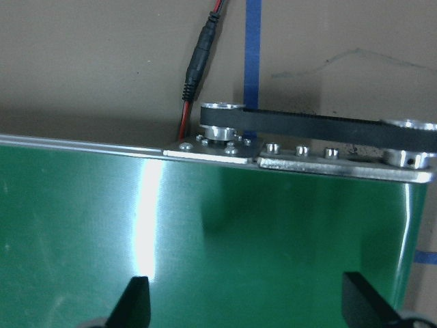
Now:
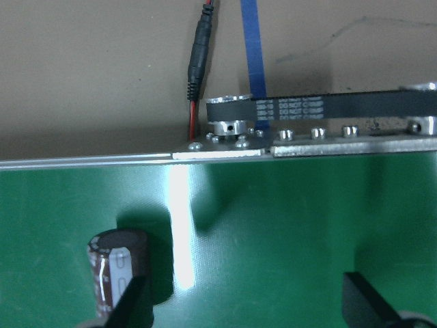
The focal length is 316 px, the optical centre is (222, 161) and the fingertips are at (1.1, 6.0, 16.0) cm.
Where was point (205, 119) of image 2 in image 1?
[197, 121]
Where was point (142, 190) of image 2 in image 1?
[127, 181]
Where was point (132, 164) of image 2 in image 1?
[121, 155]
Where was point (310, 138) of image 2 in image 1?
[294, 154]
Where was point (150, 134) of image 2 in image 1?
[140, 127]
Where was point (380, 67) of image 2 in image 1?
[365, 97]
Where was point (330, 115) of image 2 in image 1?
[314, 135]
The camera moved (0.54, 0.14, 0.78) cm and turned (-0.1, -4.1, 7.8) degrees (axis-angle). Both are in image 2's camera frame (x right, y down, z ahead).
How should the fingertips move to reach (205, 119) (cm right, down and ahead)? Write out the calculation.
In image 1: (197, 121)
Lens distortion: small
Without the rotation = (197, 121) rotated by (0.1, 4.1, -7.8) degrees = (214, 123)
Shift in x = 214 - 205 = 9 px, too small to triangulate
Depth ~ 22.1 cm
Right of the camera = (x - centre x) * depth / focal length = (205 - 222) * 22.1 / 316 = -1.2 cm
Down from the camera = (y - centre y) * depth / focal length = (119 - 161) * 22.1 / 316 = -2.9 cm
Offset = (right, down, depth) - fingertips = (-1.2, -2.9, 22.1) - (1.1, 6.0, 16.0) = (-2.3, -8.9, 6.1) cm
Would the fingertips close on that exact spot? no
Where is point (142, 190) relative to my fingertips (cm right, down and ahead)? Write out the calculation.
In image 1: (127, 181)
Lens distortion: small
Without the rotation = (127, 181) rotated by (0.1, 4.1, -7.8) degrees = (155, 191)
Shift in x = 155 - 142 = 13 px
Pixels from centre = 155 - 222 = -67 px
Depth = (focal length * move right - pixels from centre * move ahead) / shift = (316 * 0.54 - (-67) * 0.78) / 13 = (170.64 - (-52.26)) / 13 = 222.9 / 13 = 17.1 cm
Right of the camera = (x - centre x) * depth / focal length = (142 - 222) * 17.1 / 316 = -4.3 cm
Down from the camera = (y - centre y) * depth / focal length = (190 - 161) * 17.1 / 316 = 1.6 cm
Offset = (right, down, depth) - fingertips = (-4.3, 1.6, 17.1) - (1.1, 6.0, 16.0) = (-5.4, -4.4, 1.1) cm
Would the fingertips close on that exact spot? no
